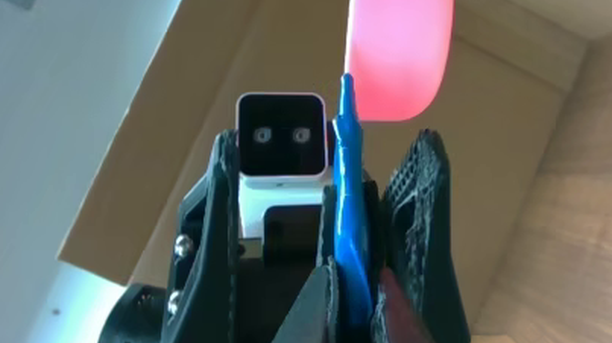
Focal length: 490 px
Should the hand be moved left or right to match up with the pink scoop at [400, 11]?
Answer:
Right.
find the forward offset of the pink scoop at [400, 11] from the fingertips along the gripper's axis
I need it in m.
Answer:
0.074 m.
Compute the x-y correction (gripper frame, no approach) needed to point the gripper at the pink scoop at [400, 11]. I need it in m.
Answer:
Right by 0.013 m, up by 0.037 m.
